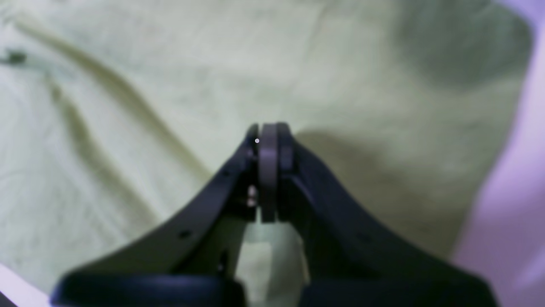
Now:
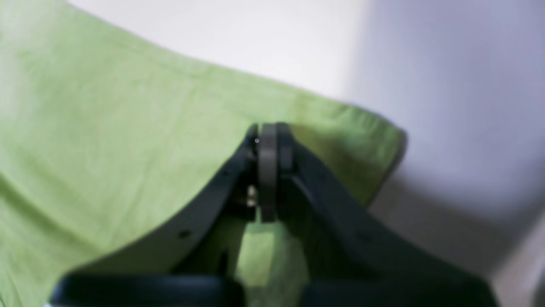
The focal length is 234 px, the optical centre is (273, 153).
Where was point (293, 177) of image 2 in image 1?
on the gripper
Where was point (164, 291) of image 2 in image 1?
on the gripper
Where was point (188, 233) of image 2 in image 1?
on the gripper
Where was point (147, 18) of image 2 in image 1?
out of view
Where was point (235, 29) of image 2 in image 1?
out of view
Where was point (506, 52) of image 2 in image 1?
out of view
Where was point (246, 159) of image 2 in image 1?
on the gripper
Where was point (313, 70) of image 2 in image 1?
out of view
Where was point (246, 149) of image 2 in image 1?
on the gripper
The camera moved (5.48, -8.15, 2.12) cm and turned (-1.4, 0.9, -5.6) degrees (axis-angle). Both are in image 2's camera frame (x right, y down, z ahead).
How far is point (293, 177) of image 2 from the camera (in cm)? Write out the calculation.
In image 1: it moves with the camera, so can't triangulate
Estimated depth ≈ 8.4 cm
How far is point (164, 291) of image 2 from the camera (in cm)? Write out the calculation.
In image 1: it moves with the camera, so can't triangulate
Estimated depth ≈ 3.7 cm
